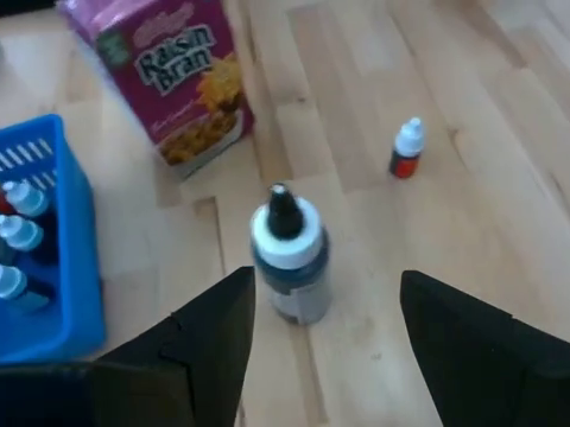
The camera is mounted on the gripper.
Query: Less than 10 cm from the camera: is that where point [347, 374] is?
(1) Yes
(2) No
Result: 2
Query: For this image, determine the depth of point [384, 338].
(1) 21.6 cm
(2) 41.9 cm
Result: 1
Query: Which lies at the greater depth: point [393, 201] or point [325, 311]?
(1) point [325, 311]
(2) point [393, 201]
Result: 2
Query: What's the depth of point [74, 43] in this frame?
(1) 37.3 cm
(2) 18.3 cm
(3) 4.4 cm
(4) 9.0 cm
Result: 1
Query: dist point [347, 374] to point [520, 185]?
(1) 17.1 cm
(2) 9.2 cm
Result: 1
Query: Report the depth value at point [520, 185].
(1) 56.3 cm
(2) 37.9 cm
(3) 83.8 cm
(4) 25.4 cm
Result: 4
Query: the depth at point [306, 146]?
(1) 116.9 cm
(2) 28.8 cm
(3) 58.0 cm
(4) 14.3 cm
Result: 2
